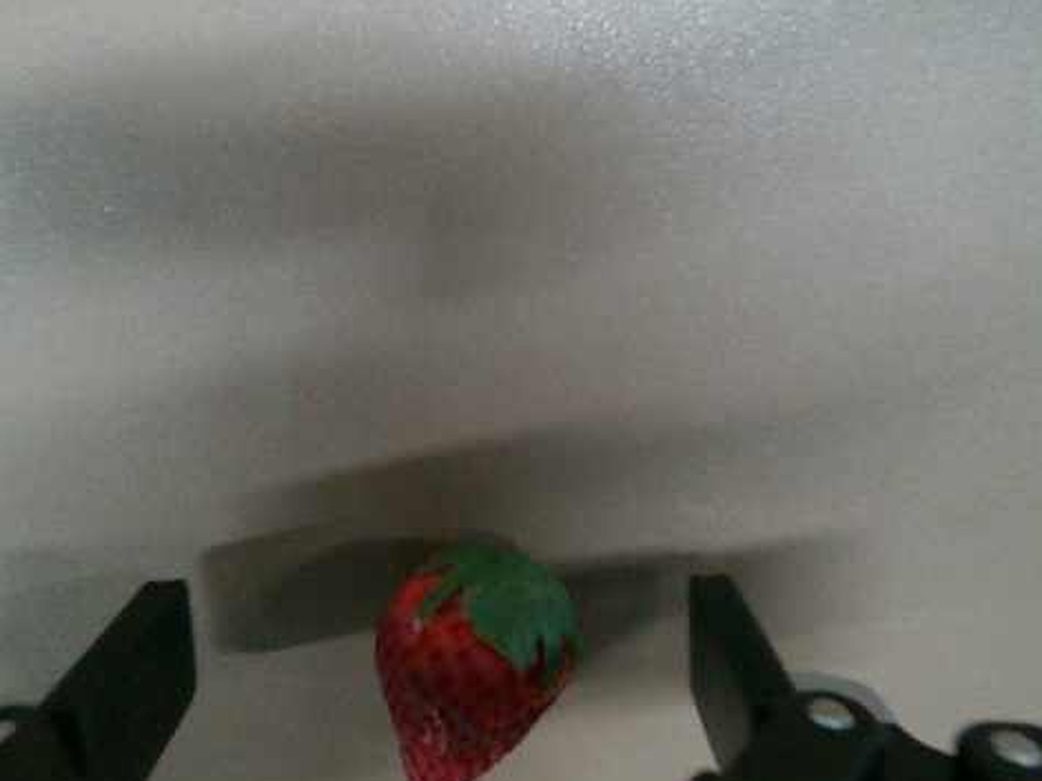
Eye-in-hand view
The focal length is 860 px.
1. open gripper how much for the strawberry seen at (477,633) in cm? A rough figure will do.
3 centimeters.
